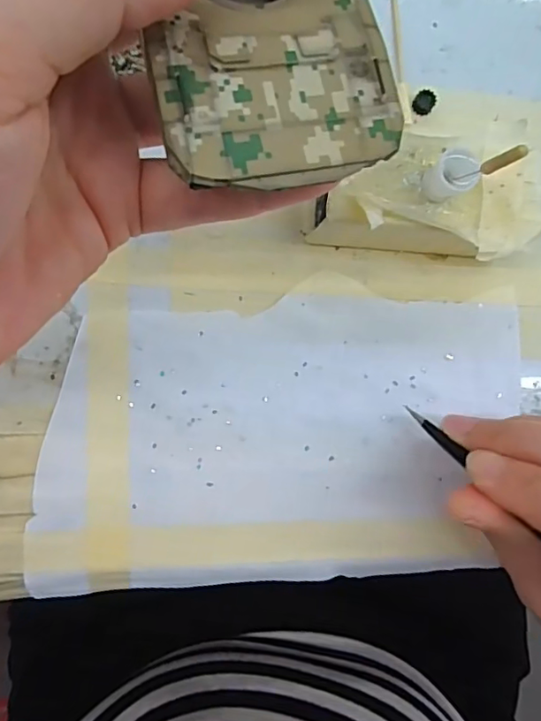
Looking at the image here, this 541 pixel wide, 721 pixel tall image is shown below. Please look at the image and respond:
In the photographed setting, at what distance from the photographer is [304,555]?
209 millimetres

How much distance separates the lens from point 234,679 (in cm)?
28.5

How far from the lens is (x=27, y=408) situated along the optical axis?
200 mm

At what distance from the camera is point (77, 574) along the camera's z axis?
19.9 centimetres

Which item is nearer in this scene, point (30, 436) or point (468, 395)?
point (30, 436)

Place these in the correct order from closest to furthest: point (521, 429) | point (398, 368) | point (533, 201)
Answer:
point (521, 429), point (533, 201), point (398, 368)

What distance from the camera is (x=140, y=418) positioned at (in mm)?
204

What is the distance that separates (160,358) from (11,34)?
0.14 meters

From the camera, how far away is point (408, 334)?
0.720 feet

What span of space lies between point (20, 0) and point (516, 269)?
0.20 metres

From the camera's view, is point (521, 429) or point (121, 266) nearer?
point (521, 429)

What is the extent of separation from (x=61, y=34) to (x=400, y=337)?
0.16 meters

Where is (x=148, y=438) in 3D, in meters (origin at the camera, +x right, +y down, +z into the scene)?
(-0.045, 0.029, 0.204)

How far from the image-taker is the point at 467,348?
22.3cm

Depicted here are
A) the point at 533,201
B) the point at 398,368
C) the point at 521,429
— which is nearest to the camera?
the point at 521,429

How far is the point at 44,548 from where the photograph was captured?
0.20 metres

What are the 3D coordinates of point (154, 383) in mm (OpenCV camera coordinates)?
(-44, 8, 206)

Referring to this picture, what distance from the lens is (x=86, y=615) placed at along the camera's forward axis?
0.40 meters

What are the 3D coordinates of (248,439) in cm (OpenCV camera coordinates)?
(-0.8, 3.0, 21.0)

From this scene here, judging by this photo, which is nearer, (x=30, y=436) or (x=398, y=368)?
(x=30, y=436)

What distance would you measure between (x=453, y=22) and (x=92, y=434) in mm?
225

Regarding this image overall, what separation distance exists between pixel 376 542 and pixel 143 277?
136 millimetres

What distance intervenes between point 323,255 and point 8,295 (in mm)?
127
